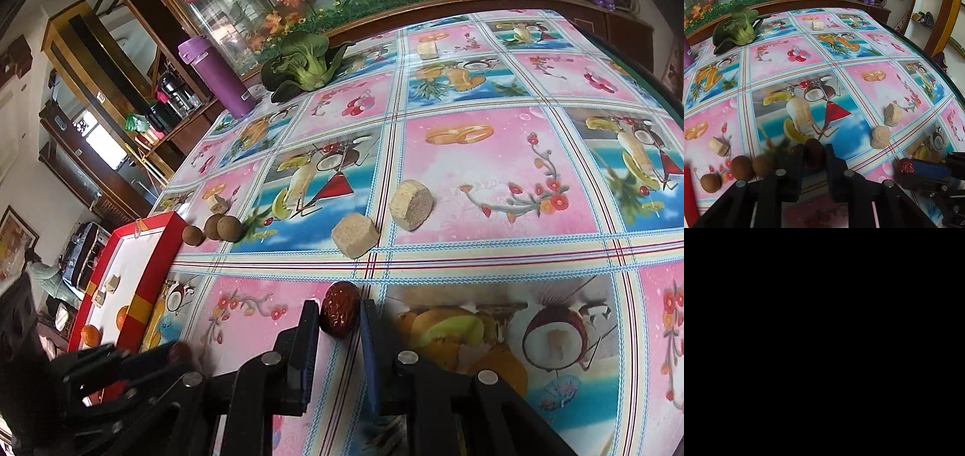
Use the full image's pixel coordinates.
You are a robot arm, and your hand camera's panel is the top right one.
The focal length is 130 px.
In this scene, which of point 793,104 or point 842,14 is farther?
point 842,14

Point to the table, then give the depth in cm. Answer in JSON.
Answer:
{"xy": [837, 60], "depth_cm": 21.6}

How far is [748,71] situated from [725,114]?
0.088 m

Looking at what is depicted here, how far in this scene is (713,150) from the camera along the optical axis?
9.5cm

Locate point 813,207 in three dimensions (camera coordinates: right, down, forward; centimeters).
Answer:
(-0.8, 8.5, 9.7)

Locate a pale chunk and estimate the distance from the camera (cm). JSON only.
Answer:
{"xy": [719, 146], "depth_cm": 9.8}

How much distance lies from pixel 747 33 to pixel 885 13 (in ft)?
5.285

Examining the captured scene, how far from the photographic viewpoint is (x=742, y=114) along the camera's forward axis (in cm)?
14.1

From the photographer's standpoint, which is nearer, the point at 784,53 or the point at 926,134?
the point at 926,134

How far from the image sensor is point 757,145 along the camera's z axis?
123 mm

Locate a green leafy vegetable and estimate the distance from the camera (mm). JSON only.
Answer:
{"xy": [738, 29], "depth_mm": 192}

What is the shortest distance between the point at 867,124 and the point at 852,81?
0.071m

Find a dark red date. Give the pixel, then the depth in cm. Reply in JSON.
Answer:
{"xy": [814, 153], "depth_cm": 11.3}

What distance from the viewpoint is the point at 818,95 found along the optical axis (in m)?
0.168

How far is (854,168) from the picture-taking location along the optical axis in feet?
0.401

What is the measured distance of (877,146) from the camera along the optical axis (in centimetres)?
13.2

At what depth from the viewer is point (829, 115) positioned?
0.503 ft

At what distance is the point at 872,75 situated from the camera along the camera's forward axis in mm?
205

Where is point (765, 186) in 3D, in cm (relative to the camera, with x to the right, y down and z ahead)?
(-3.4, 4.2, 6.2)

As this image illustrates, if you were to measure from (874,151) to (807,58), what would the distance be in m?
0.180

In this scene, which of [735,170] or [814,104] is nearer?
[735,170]
